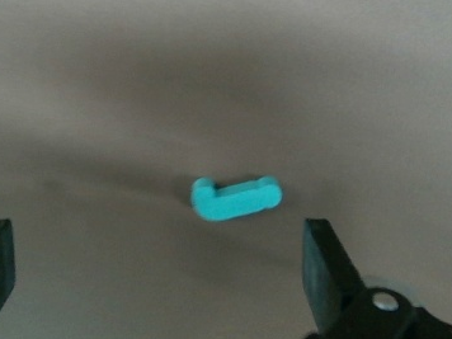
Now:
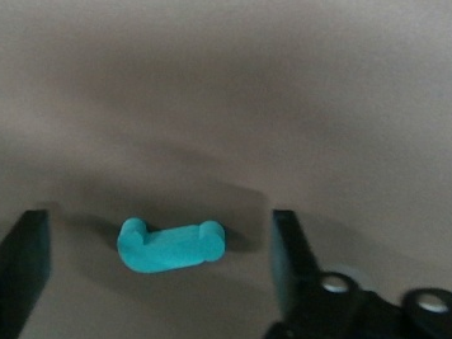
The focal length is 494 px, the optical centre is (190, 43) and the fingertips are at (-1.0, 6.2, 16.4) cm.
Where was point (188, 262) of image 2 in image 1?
[251, 209]
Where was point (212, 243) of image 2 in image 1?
[270, 193]
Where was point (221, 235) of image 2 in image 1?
[277, 187]
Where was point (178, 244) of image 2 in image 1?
[242, 196]
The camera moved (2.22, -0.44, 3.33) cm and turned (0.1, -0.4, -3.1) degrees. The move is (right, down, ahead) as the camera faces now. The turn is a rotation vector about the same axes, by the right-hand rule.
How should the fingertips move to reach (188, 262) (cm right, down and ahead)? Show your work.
Same point in image 1: (251, 209)
Lens distortion: small
With the camera's turn undone = (251, 209) rotated by (-0.1, 0.4, 3.1) degrees = (245, 213)
Disparity in x = 245 − 188 = 57 px
Pixels from centre = 245 − 190 = 55 px
Depth = (focal length × move right − pixels from centre × move ahead) / disparity = (494 × 2.22 − 55 × 3.33) / 57 = (1096.68 − 183.15) / 57 = 913.53 / 57 = 16.0 cm
Right of the camera = (x − centre x) × depth / focal length = (188 − 190) × 16.0 / 494 = -0.1 cm
Down from the camera = (y − centre y) × depth / focal length = (262 − 43) × 16.0 / 494 = 7.1 cm
From the fingertips = (right, down, depth) − fingertips = (-0.1, 7.1, 16.0) − (-1.0, 6.2, 16.4) = (0.9, 0.9, -0.4) cm
Is that point where the fingertips would close? yes
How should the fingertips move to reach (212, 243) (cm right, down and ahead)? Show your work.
Same point in image 1: (270, 193)
Lens distortion: small
With the camera's turn undone = (270, 193) rotated by (-0.1, 0.4, 3.1) degrees = (265, 198)
Disparity in x = 265 − 212 = 53 px
Pixels from centre = 265 − 190 = 75 px
Depth = (focal length × move right − pixels from centre × move ahead) / disparity = (494 × 2.22 − 75 × 3.33) / 53 = (1096.68 − 249.75) / 53 = 846.93 / 53 = 16.0 cm
Right of the camera = (x − centre x) × depth / focal length = (212 − 190) × 16.0 / 494 = 0.7 cm
Down from the camera = (y − centre y) × depth / focal length = (243 − 43) × 16.0 / 494 = 6.5 cm
From the fingertips = (right, down, depth) − fingertips = (0.7, 6.5, 16.0) − (-1.0, 6.2, 16.4) = (1.7, 0.3, -0.4) cm
Is that point where the fingertips would close? yes
